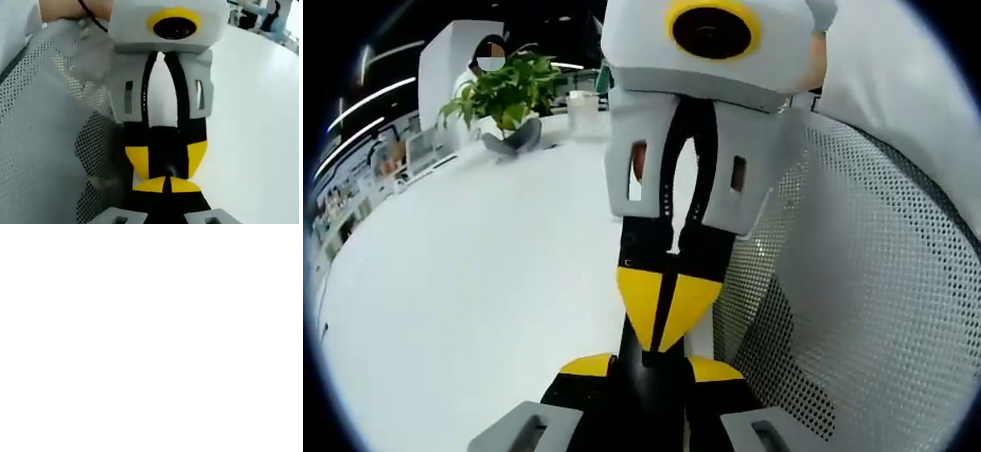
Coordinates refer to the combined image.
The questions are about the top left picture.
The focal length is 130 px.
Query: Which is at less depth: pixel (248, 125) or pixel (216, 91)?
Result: pixel (248, 125)
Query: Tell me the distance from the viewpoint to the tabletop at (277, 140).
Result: roughly 5.6 inches
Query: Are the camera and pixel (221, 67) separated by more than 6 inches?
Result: yes
